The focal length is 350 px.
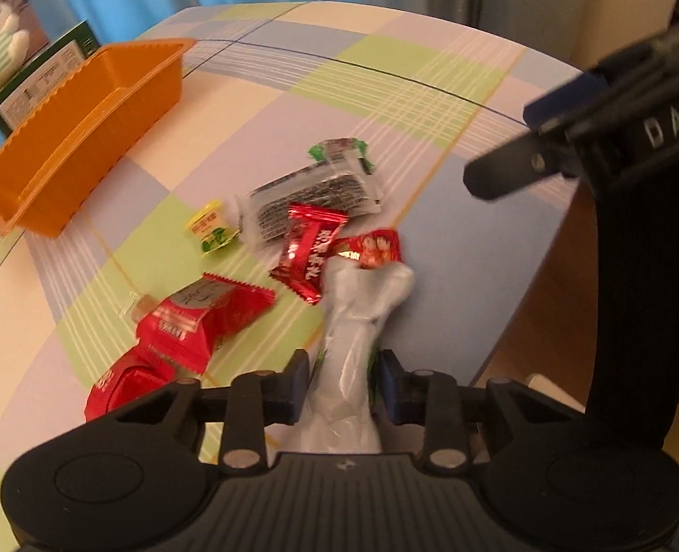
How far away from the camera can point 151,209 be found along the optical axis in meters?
0.25

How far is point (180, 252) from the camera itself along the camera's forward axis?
0.747 feet

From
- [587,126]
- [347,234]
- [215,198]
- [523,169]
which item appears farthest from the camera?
[215,198]

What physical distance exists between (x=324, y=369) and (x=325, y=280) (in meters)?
0.06

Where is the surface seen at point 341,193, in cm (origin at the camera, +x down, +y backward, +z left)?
(-4.9, -20.5, -0.1)

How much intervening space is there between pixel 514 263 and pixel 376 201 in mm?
92

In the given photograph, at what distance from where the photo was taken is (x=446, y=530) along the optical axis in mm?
42

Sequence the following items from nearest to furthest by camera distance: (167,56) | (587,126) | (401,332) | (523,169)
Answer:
(587,126)
(523,169)
(401,332)
(167,56)

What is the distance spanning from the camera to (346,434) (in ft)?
0.41

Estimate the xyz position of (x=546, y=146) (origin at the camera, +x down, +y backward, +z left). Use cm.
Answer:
(-4.5, -10.3, -7.3)

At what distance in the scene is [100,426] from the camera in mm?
61

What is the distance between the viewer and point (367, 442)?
0.12m

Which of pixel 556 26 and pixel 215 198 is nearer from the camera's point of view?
pixel 215 198

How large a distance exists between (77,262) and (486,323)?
311 mm

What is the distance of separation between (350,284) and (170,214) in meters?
0.17

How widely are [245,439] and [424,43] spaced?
41.2 centimetres

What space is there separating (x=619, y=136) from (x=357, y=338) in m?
0.12

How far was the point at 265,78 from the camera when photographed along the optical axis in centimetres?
32.7

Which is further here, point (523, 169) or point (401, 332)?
point (401, 332)

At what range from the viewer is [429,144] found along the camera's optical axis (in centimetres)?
24.5

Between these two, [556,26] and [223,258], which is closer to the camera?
[223,258]

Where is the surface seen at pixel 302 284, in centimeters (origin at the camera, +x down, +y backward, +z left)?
(0.5, -19.6, 2.1)

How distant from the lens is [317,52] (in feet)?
1.12
